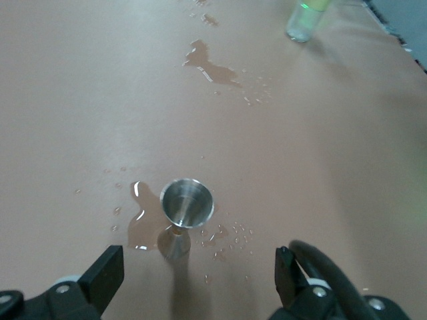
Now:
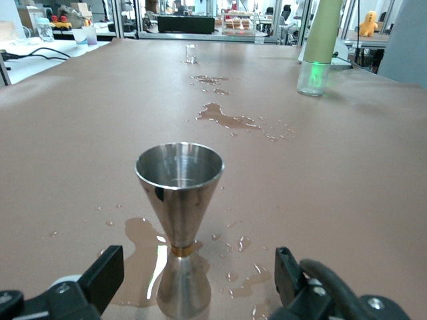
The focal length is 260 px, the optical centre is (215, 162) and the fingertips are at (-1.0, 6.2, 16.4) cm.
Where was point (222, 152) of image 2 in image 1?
[204, 115]
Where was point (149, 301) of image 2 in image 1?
[152, 245]
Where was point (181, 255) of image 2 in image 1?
[177, 233]
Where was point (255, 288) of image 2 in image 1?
[217, 241]
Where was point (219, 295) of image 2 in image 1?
[195, 244]
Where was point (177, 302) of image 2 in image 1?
[171, 248]
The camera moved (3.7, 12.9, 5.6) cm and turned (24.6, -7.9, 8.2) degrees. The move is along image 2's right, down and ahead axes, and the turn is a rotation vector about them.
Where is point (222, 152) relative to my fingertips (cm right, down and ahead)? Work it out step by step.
Match in image 1: (204, 115)
Lens distortion: small
With the camera's turn undone = (204, 115) rotated by (-24.6, 7.9, -8.2) degrees = (242, 228)
Shift in y = 228 − 152 = 76 px
Pixels from centre = 228 − 162 = 66 px
Depth = (focal length × move down − pixels from centre × move ahead) / shift = (260 × 12.9 − 66 × 5.6) / 76 = (3354 − 369.6) / 76 = 2984.4 / 76 = 39.3 cm
Right of the camera = (x − centre x) × depth / focal length = (222 − 215) × 39.3 / 260 = 1.1 cm
Down from the camera = (y − centre y) × depth / focal length = (152 − 162) × 39.3 / 260 = -1.5 cm
From the fingertips = (right, down, depth) − fingertips = (1.1, -1.5, 39.3) − (-1.0, 6.2, 16.4) = (2.1, -7.7, 22.9) cm
Between the fingers? no
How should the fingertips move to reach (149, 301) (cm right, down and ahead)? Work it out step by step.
Match in image 1: (152, 245)
Lens distortion: small
With the camera's turn undone = (152, 245) rotated by (-24.6, 7.9, -8.2) degrees = (202, 403)
Shift in y = 403 − 301 = 102 px
Pixels from centre = 403 − 162 = 241 px
Depth = (focal length × move down − pixels from centre × move ahead) / shift = (260 × 12.9 − 241 × 5.6) / 102 = (3354 − 1349.6) / 102 = 2004.4 / 102 = 19.7 cm
Right of the camera = (x − centre x) × depth / focal length = (149 − 215) × 19.7 / 260 = -5.0 cm
Down from the camera = (y − centre y) × depth / focal length = (301 − 162) × 19.7 / 260 = 10.5 cm
From the fingertips = (right, down, depth) − fingertips = (-5.0, 10.5, 19.7) − (-1.0, 6.2, 16.4) = (-4.0, 4.3, 3.3) cm
Between the fingers? no
